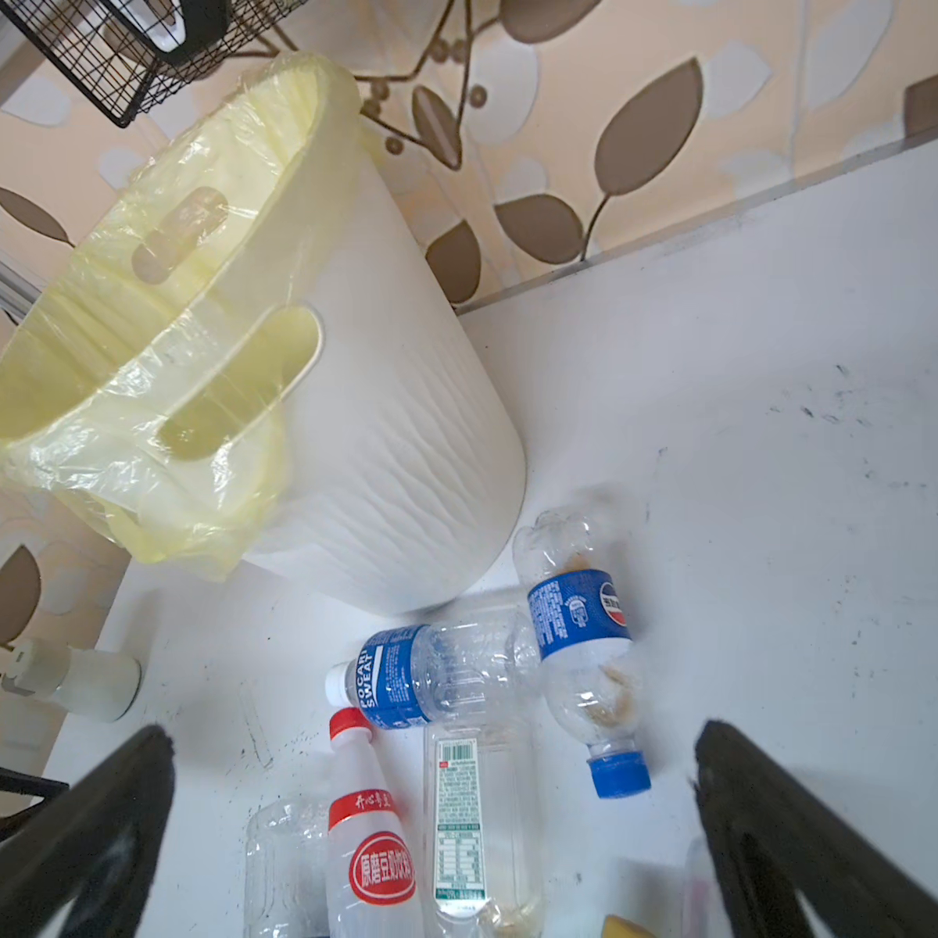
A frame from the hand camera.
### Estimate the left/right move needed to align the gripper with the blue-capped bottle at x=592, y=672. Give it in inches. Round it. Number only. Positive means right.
4

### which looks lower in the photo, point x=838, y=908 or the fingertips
point x=838, y=908

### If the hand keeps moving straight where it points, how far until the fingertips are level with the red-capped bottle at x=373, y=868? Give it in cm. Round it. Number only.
12

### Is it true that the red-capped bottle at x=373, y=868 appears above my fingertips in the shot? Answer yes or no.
no

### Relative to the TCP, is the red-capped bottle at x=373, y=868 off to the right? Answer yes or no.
no

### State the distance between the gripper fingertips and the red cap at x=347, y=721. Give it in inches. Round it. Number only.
13

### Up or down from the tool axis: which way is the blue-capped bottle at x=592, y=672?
down

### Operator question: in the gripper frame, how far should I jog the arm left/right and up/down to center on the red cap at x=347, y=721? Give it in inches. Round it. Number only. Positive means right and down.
(-3, 10)

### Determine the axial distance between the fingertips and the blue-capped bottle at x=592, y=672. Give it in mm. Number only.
160

